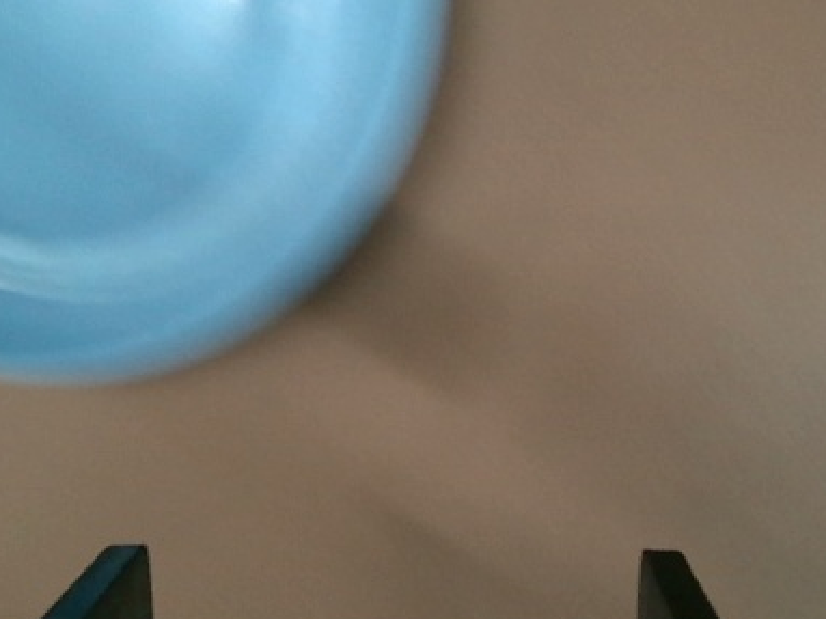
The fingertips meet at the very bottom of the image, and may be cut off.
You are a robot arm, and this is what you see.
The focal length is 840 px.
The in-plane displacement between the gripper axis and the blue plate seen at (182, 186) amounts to fifty-nine millimetres to the left and eighty-two millimetres up.
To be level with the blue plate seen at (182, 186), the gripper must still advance sixty-one millimetres.
